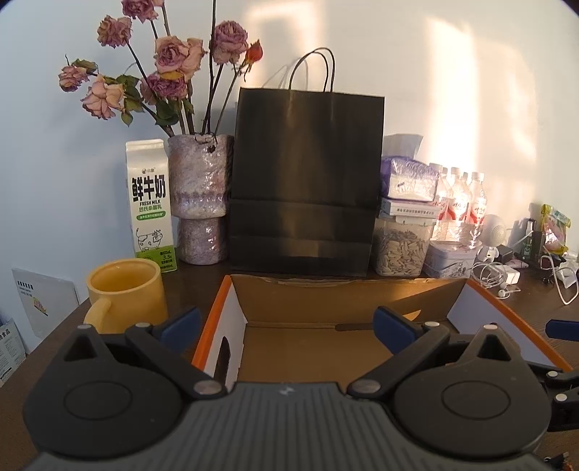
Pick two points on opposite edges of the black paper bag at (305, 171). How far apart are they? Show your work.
True size ≈ 25.1 cm
Opposite edges: (232, 166), (379, 177)
Apparent size = √((379 − 232)² + (177 − 166)²) = 147 px
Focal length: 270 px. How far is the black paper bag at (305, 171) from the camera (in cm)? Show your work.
Depth = focal length × true size ÷ apparent size = 270 × 25.1 ÷ 147 = 46.1 cm
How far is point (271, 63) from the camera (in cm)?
47.9
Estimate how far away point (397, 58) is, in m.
0.464
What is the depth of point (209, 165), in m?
0.435
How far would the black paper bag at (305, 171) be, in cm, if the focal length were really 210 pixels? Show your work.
Depth = focal length × true size ÷ apparent size = 210 × 25.1 ÷ 147 = 35.9 cm
